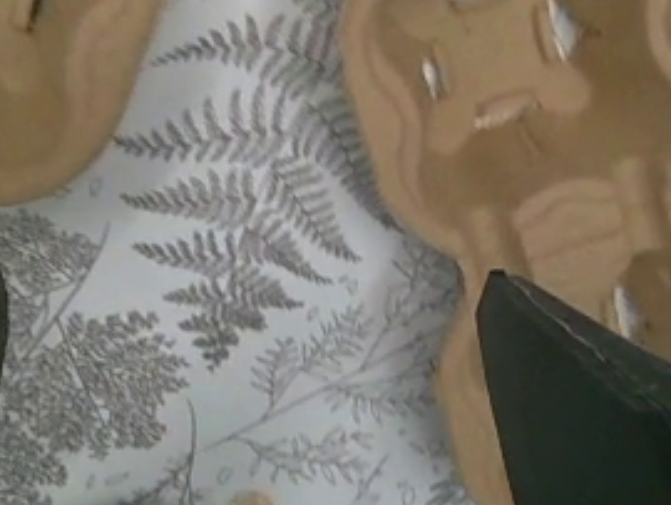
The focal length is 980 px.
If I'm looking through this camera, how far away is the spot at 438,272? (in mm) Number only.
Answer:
347
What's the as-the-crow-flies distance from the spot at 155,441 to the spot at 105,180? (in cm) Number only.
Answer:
10.0
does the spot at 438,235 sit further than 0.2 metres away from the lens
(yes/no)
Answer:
yes
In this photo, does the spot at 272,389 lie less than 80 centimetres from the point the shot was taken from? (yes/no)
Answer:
yes
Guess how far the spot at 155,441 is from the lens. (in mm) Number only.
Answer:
354
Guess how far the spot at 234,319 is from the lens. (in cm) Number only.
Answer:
34.1
